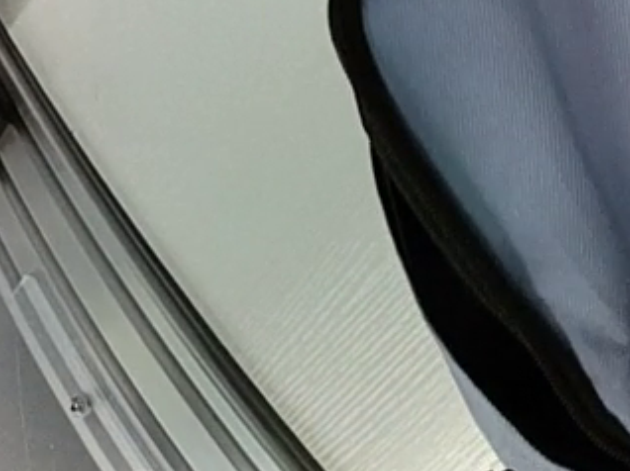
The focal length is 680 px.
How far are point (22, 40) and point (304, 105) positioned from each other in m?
0.238

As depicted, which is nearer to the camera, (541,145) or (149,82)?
(541,145)

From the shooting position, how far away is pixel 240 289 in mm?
323

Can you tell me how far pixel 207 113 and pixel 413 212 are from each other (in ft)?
0.615

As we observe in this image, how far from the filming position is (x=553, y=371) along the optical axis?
17.3 centimetres

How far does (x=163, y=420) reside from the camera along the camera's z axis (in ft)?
1.055

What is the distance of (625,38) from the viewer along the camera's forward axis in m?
0.175

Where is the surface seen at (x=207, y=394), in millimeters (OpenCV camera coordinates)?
(-50, 75, 313)

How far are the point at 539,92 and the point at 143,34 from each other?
0.879 feet

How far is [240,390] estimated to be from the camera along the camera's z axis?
310mm

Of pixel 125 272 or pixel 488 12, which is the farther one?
pixel 125 272

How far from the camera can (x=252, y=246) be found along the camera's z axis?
0.323 metres

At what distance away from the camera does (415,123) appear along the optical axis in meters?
0.182

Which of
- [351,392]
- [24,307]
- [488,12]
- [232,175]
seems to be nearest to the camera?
[488,12]

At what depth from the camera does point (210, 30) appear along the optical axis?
0.352 metres

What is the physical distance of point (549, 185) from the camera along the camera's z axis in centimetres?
17.6

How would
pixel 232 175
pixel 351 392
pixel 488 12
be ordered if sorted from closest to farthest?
pixel 488 12 < pixel 351 392 < pixel 232 175

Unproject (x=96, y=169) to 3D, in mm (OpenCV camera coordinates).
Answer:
(-126, -36, 378)

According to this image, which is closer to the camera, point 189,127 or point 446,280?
point 446,280

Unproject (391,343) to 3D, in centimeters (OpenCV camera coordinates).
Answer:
(3.2, 4.6, 28.6)

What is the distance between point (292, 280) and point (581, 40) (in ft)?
0.574

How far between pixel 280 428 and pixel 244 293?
0.066 metres

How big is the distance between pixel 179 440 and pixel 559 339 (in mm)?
205
